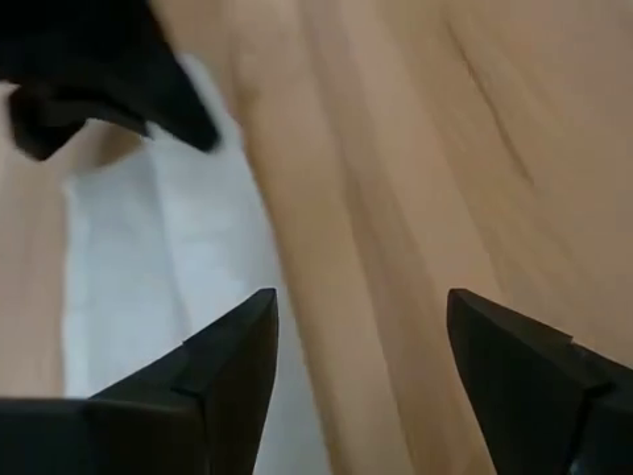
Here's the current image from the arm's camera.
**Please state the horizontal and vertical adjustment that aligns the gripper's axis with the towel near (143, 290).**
In the gripper frame, pointing the fingers straight at the towel near (143, 290) calls for a shift of 10 cm to the left and 4 cm down.

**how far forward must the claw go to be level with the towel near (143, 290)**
Close to 10 cm.

